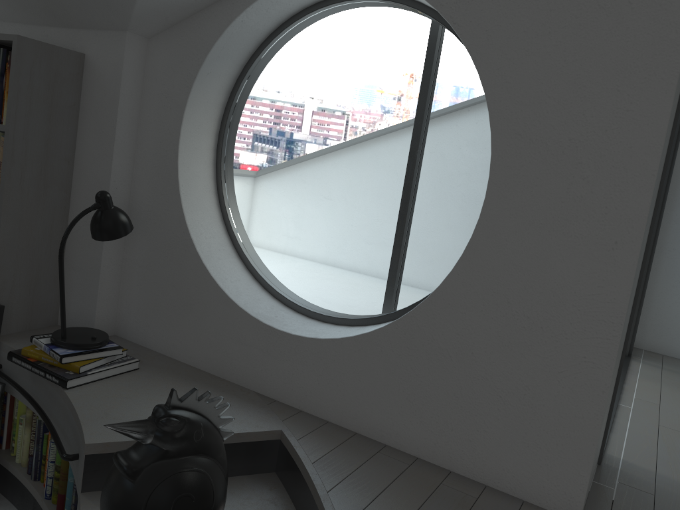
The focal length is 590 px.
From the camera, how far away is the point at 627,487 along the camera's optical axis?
2228mm

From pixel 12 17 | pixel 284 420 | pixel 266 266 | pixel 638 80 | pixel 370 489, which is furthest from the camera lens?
pixel 266 266

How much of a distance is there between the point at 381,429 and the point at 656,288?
10.3ft

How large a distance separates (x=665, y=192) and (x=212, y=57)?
3232 mm

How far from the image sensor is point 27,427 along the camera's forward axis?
2610mm

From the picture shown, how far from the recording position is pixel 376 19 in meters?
32.4

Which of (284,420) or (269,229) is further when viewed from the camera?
(269,229)

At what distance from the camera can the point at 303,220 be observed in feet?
75.3

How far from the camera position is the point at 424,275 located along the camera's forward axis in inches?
1541

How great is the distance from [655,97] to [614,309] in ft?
2.16

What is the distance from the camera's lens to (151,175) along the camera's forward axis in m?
2.83

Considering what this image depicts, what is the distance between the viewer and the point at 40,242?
2835 millimetres

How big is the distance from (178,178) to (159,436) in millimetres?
1517

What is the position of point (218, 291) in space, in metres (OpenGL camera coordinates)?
(-0.55, -0.25, -2.65)

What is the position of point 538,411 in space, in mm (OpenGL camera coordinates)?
(669, -585, -1980)

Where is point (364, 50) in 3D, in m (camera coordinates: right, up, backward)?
(1.35, 10.38, -32.74)

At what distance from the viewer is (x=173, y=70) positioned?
274cm

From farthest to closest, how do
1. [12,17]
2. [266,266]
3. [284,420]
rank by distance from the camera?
[266,266], [12,17], [284,420]

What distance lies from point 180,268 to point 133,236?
343mm

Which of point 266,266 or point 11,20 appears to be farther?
point 266,266

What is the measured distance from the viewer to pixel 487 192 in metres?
2.04

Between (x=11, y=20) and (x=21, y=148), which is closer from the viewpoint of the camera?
(x=21, y=148)

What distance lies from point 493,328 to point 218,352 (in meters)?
1.26
